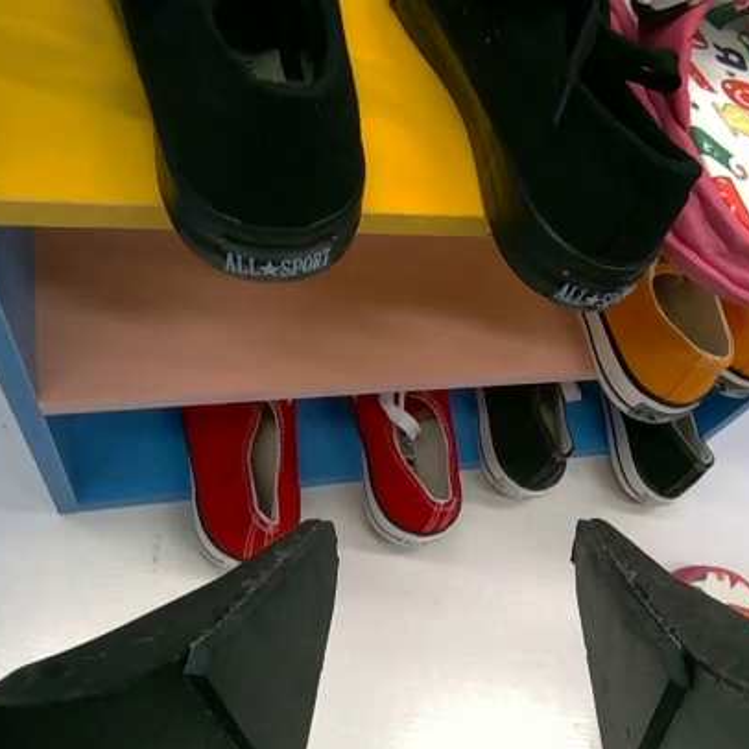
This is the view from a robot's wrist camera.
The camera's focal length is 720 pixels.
Question: Is the black sneaker at (246, 78) leftward or rightward of the gripper?
Answer: left

Question: how much further forward from the fingertips to the black sneaker at (246, 78)
Answer in inches.
Answer: 4.5 inches

